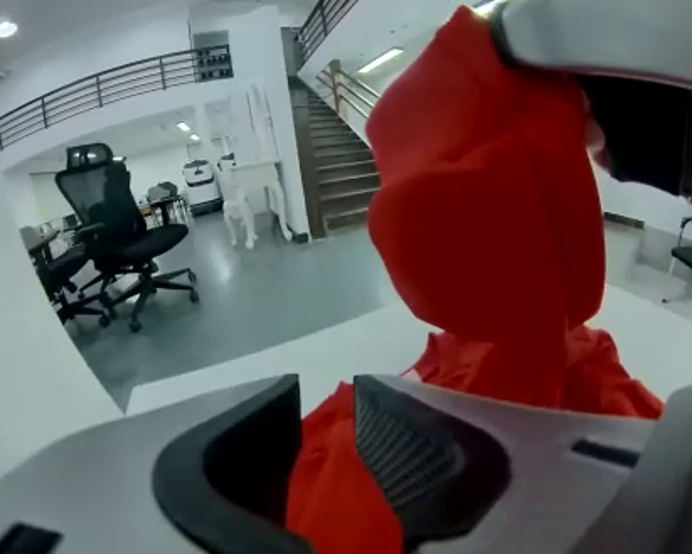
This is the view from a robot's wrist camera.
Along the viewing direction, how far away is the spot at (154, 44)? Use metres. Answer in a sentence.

The camera is separated from the spot at (154, 44) by 3.09 metres.

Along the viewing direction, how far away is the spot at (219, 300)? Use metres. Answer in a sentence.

The camera is separated from the spot at (219, 300) by 1.45 metres.

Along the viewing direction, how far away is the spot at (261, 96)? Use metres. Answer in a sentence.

The camera is separated from the spot at (261, 96) by 1.92 metres.

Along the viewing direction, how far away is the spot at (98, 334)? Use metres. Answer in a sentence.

The camera is separated from the spot at (98, 334) by 1.15 metres.

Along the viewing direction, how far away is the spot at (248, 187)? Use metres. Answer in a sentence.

The camera is separated from the spot at (248, 187) by 1.99 metres.

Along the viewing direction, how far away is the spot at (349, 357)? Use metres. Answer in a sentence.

The camera is separated from the spot at (349, 357) by 0.33 metres.

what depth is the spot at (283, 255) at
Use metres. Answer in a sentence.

The distance from the camera to the spot at (283, 255) is 2.02 metres.

